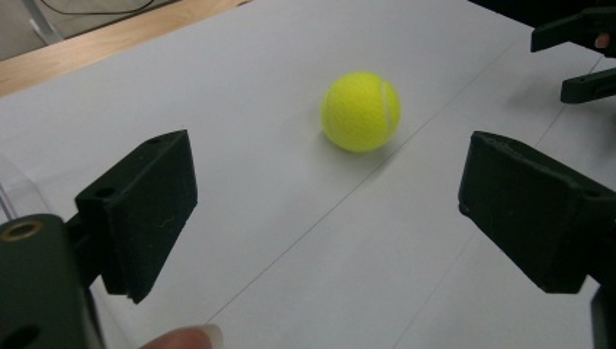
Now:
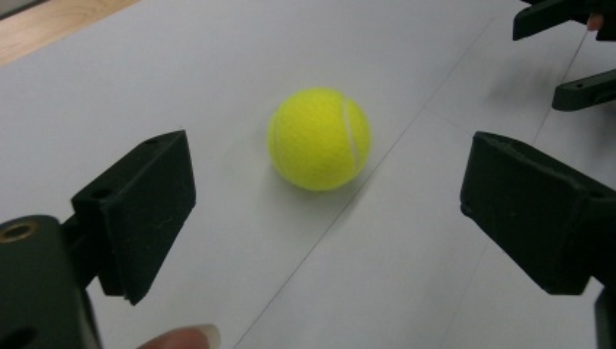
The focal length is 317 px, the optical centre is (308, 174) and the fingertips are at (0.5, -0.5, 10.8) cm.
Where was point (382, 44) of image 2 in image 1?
[416, 54]
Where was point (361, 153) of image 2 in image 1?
[393, 120]
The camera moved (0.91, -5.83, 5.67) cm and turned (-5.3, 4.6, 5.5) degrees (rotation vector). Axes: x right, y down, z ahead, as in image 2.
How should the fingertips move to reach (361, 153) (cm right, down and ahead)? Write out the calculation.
Match in image 1: (393, 120)
Lens distortion: small
Without the rotation = (393, 120) rotated by (5.3, -4.6, -5.5) degrees = (361, 84)
Parallax in y = 84 - 153 = -69 px
Pixels from centre = 84 - 174 = -90 px
Depth = (focal length · move down - pixels from centre · move ahead) / parallax = (317 · (-5.83) - (-90) · 5.67) / (-69) = (-1848.11 - (-510.3)) / (-69) = -1337.81 / (-69) = 19.4 cm
Right of the camera = (x - centre x) · depth / focal length = (361 - 308) · 19.4 / 317 = 3.2 cm
Down from the camera = (y - centre y) · depth / focal length = (153 - 174) · 19.4 / 317 = -1.3 cm
From the fingertips = (right, down, depth) - fingertips = (3.2, -1.3, 19.4) - (0.5, -0.5, 10.8) = (2.7, -0.8, 8.6) cm
If I closed now, would that point be between the fingertips? no
